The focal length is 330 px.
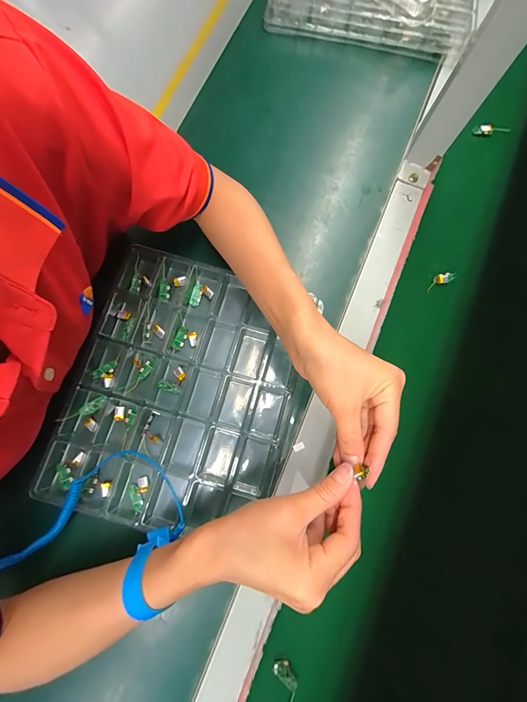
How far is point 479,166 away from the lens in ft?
1.61

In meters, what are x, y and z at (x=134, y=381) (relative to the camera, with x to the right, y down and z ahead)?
(-0.147, 0.034, 0.374)

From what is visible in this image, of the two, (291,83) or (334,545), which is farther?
(291,83)

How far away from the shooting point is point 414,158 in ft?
1.45

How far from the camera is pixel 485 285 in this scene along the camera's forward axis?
528 mm

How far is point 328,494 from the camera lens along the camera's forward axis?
24.0cm

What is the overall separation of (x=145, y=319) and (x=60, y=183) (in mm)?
159

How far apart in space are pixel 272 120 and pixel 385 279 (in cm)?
27.9

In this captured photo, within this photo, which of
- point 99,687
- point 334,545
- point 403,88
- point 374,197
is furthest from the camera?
point 403,88

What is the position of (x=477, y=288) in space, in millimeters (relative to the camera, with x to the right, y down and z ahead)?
(350, -103, 536)

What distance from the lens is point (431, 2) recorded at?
443mm

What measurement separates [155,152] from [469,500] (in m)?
0.70

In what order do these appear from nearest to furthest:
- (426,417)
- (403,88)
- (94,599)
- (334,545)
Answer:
(334,545) → (94,599) → (403,88) → (426,417)

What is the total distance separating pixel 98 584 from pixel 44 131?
1.134 feet

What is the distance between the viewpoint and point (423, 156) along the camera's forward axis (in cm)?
43.5

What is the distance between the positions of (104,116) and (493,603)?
78.5 cm

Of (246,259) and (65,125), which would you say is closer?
(65,125)

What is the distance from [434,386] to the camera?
64.3 centimetres

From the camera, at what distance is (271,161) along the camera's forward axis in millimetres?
446

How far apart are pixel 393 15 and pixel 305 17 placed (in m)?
0.12

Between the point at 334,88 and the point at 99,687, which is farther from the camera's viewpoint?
the point at 334,88

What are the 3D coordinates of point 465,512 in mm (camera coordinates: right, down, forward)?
(359, 286, 582)

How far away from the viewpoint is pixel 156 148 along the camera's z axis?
280 mm
